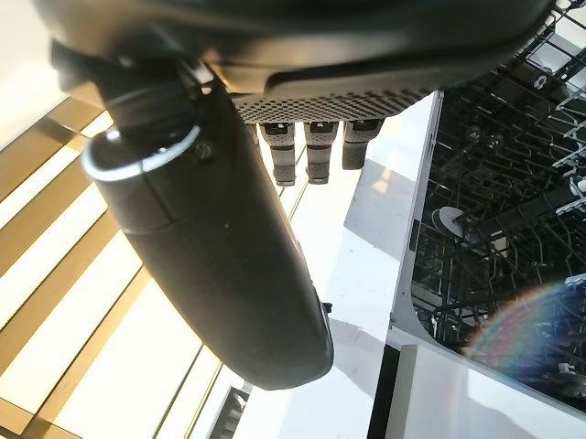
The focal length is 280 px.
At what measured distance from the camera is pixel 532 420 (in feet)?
0.553

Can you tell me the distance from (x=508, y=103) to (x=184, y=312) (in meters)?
0.657

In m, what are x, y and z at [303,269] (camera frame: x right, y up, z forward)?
(0.003, -0.012, 0.076)

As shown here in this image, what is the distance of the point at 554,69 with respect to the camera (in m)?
0.464

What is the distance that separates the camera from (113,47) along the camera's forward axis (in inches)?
1.79

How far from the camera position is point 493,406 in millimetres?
160

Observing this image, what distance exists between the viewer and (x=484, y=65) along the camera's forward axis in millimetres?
53

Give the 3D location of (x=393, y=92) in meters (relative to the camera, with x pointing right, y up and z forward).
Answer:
(0.024, 0.031, 0.065)

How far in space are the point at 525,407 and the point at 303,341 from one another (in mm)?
189

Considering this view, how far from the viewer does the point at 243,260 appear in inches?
2.42

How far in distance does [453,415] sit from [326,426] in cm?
7.2

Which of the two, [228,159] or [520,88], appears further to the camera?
[520,88]

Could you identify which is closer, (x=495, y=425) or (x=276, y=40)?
(x=276, y=40)

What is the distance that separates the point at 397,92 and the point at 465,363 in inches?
6.56

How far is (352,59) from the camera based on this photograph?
51 mm

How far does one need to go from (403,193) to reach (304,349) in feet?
0.528

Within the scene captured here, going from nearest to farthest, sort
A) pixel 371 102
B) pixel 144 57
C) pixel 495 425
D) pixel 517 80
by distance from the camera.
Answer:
pixel 144 57, pixel 371 102, pixel 495 425, pixel 517 80

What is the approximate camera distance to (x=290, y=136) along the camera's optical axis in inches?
5.27

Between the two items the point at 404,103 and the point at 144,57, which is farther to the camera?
the point at 404,103

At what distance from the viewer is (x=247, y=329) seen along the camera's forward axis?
0.226 ft

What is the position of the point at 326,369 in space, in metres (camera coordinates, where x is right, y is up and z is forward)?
(0.012, -0.048, 0.093)

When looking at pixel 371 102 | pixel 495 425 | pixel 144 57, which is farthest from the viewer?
pixel 495 425

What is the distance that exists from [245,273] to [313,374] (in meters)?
0.048
